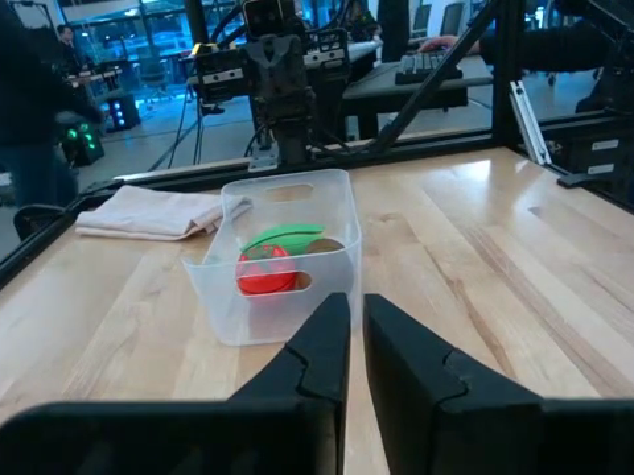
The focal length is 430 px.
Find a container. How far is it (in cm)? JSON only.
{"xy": [329, 277], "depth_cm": 32.5}
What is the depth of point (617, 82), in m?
0.753
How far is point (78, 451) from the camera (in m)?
0.036
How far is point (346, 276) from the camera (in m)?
0.326
